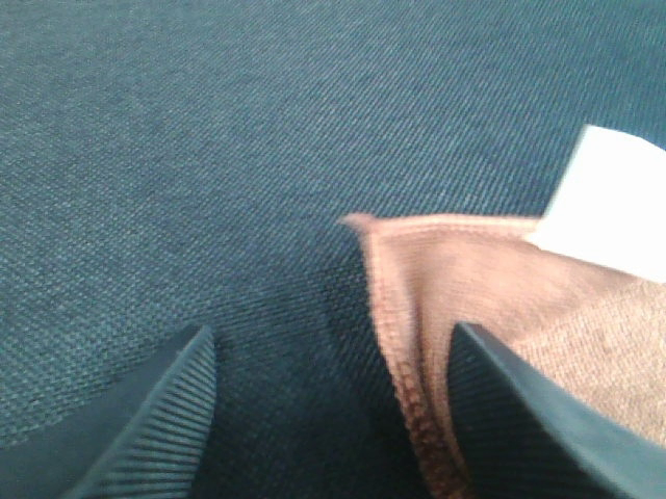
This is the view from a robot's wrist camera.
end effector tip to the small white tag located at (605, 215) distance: 0.09 m.
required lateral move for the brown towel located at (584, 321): Right.
